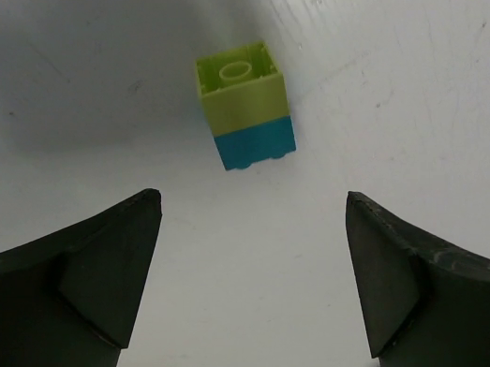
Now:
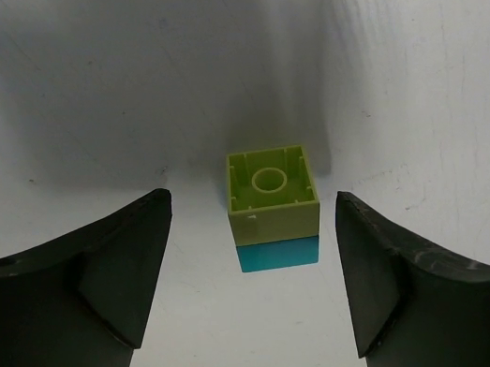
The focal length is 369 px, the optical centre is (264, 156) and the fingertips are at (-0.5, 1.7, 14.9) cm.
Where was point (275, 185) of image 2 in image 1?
[241, 72]
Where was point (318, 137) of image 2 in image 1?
[277, 31]
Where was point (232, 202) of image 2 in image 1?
[202, 90]
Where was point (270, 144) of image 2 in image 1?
[233, 45]
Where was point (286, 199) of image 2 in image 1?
[252, 78]
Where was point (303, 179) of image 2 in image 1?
[266, 63]
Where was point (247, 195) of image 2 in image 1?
[216, 82]
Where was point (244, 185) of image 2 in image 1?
[211, 77]
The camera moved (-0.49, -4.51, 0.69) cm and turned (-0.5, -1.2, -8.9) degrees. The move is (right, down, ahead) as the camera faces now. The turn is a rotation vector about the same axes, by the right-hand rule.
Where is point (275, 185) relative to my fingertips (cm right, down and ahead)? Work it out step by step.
Match in image 1: (241, 72)
Lens distortion: small
Without the rotation = (241, 72) rotated by (0.5, 1.2, 8.9) degrees = (262, 67)
Disparity in y = 67 − 185 = -118 px
Pixels from centre = 67 − 156 = -89 px
Depth = (focal length × move down − pixels from centre × move ahead) / disparity = (369 × (-4.51) − (-89) × 0.69) / (-118) = (-1664.19 − (-61.41)) / (-118) = -1602.78 / (-118) = 13.6 cm
Right of the camera = (x − centre x) × depth / focal length = (275 − 264) × 13.6 / 369 = 0.4 cm
Down from the camera = (y − centre y) × depth / focal length = (185 − 156) × 13.6 / 369 = 1.1 cm
From the fingertips = (right, down, depth) − fingertips = (0.4, 1.1, 13.6) − (-0.5, 1.7, 14.9) = (0.9, -0.6, -1.3) cm
Would closing now pinch that exact spot? maybe
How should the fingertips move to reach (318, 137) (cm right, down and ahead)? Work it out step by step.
Match in image 1: (277, 31)
Lens distortion: small
Without the rotation = (277, 31) rotated by (0.5, 1.2, 8.9) degrees = (304, 31)
Disparity in y = 31 − 137 = -106 px
Pixels from centre = 31 − 156 = -125 px
Depth = (focal length × move down − pixels from centre × move ahead) / disparity = (369 × (-4.51) − (-125) × 0.69) / (-106) = (-1664.19 − (-86.25)) / (-106) = -1577.94 / (-106) = 14.9 cm
Right of the camera = (x − centre x) × depth / focal length = (318 − 264) × 14.9 / 369 = 2.2 cm
Down from the camera = (y − centre y) × depth / focal length = (137 − 156) × 14.9 / 369 = -0.8 cm
From the fingertips = (right, down, depth) − fingertips = (2.2, -0.8, 14.9) − (-0.5, 1.7, 14.9) = (2.7, -2.5, 0.0) cm
Would closing now pinch that exact spot? no
